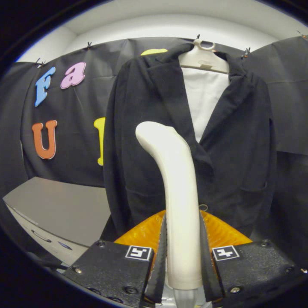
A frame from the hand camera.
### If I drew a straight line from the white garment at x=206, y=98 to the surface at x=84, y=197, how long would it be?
about 540 millimetres

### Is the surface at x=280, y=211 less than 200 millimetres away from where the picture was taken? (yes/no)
no

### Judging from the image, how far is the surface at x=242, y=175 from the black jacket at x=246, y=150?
about 67 millimetres

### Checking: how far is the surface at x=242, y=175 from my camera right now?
about 259 millimetres

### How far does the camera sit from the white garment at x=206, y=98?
about 260 millimetres

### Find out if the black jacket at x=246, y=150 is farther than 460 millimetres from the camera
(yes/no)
no

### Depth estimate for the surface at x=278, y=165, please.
about 441 millimetres

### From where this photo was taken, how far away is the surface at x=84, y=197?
about 460 millimetres

